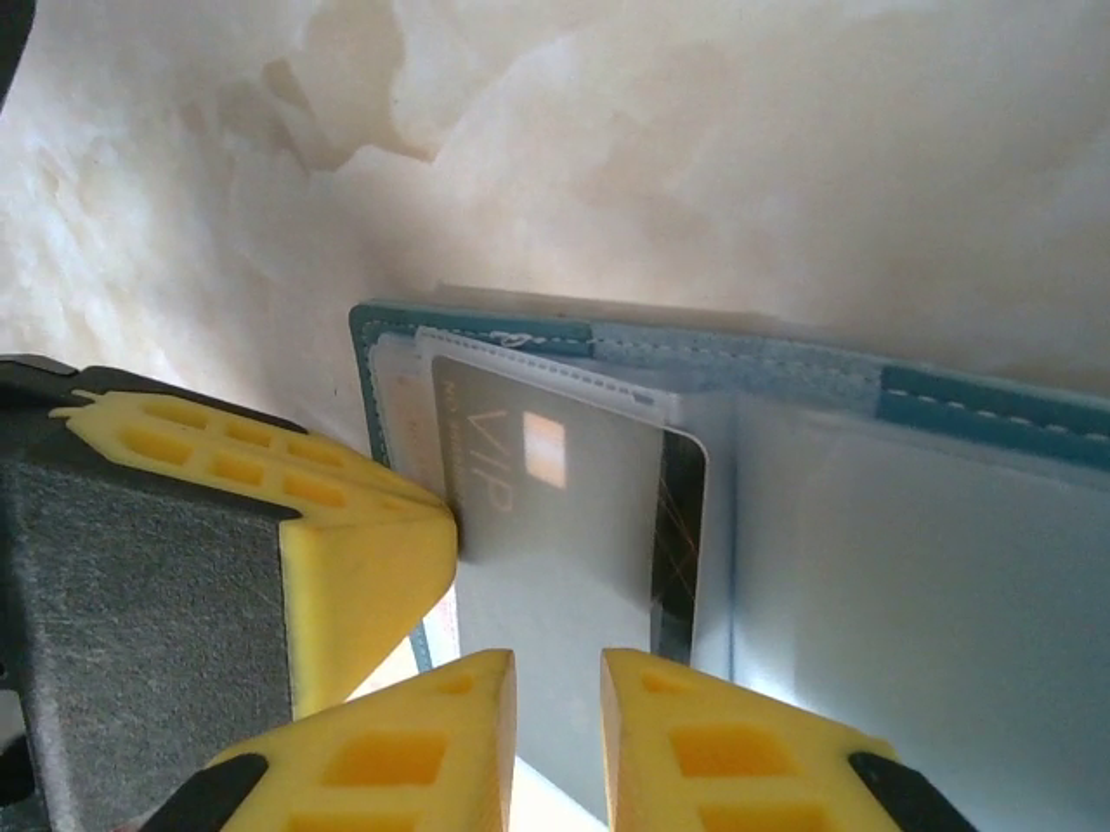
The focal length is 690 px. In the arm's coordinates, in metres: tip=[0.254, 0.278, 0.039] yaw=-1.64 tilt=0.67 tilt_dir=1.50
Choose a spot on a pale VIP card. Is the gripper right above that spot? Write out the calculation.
Pale VIP card: pixel (555, 503)
Going straight down, the gripper lands at: (626, 615)
Gap right in the picture ≈ -0.014 m
Gap up in the picture ≈ 0.014 m
Picture right, in the arm's axes = (cos(yaw), sin(yaw)) = (cos(-1.64), sin(-1.64)) = (-0.069, -0.998)
Picture up, in the arm's axes = (-sin(yaw), cos(yaw)) = (0.998, -0.069)
Move = gap right * picture right + gap up * picture up = -0.014 * (-0.069, -0.998) + 0.014 * (0.998, -0.069) = (0.015, 0.013) m
Goal = tip + move = (0.254, 0.278) + (0.015, 0.013) = (0.269, 0.291) m
Distance to move = sqrt(0.015^2 + 0.013^2) = 0.01985 m
Lined up (within 0.02 m)? 0.01985 < 0.02, so yes
